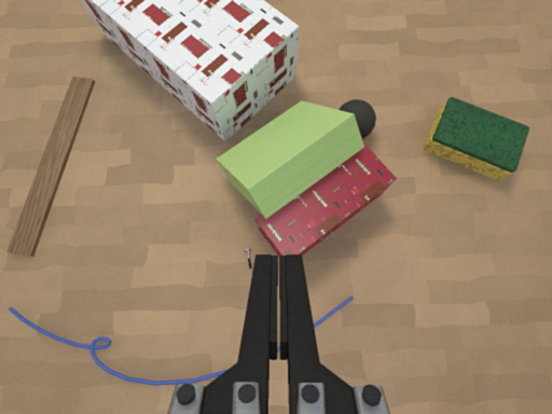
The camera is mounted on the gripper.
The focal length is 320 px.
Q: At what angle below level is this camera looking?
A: About 74°
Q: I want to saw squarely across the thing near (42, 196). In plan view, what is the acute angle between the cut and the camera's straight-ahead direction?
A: About 81°
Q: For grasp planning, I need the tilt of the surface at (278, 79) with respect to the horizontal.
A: About 90°
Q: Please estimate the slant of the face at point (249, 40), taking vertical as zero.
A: About 90°
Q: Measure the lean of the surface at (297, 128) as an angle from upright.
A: About 48°
